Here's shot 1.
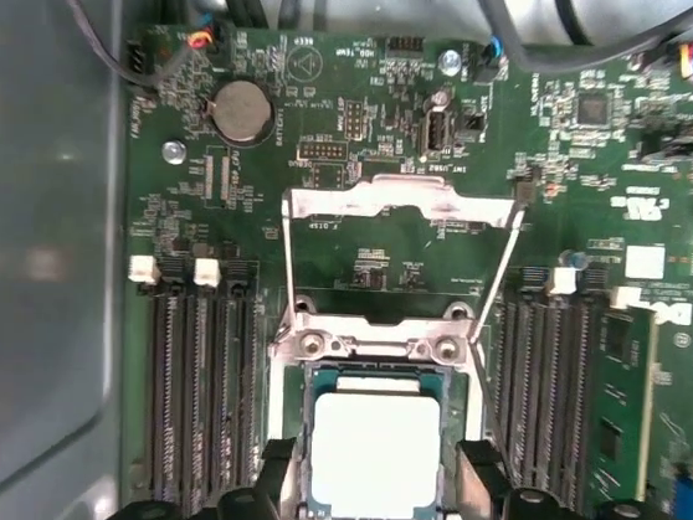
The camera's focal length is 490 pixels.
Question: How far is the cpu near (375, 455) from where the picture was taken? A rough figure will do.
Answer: ~17 cm

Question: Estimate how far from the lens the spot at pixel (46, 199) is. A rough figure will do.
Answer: ~13 cm

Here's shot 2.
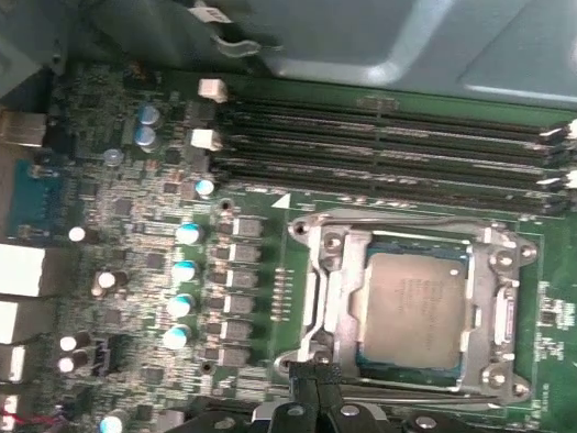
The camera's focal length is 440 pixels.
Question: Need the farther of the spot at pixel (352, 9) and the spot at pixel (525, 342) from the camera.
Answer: The spot at pixel (525, 342)

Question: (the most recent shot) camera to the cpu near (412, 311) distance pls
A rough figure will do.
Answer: ~17 cm

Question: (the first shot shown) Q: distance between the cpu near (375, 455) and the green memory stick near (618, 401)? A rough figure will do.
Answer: ~8 cm

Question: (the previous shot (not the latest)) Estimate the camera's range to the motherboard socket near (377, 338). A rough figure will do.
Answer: ~17 cm

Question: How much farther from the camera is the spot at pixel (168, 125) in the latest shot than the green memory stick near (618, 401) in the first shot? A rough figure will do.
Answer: 3 cm

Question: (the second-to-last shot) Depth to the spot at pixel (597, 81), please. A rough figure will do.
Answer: ~18 cm

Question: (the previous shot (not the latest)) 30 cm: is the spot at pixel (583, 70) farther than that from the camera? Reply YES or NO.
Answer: NO

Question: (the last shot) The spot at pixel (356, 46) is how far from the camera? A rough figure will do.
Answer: ~17 cm

